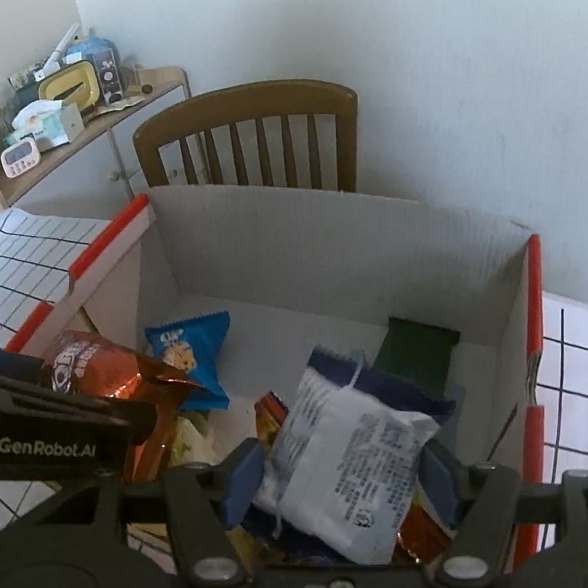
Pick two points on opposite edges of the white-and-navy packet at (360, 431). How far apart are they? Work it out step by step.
Real span ≈ 5.8 cm
Edges: (317, 535), (386, 373)
Apparent span = √((386 − 317)² + (535 − 373)²) = 176 px
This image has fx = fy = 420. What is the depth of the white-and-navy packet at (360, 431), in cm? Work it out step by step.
Depth = focal length × real span / apparent span = 420 × 5.8 / 176 = 13.8 cm
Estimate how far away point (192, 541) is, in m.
0.06
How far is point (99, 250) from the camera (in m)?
0.25
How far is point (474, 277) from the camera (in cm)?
26.8
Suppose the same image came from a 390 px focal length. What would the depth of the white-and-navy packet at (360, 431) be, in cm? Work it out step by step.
Depth = focal length × real span / apparent span = 390 × 5.8 / 176 = 12.9 cm
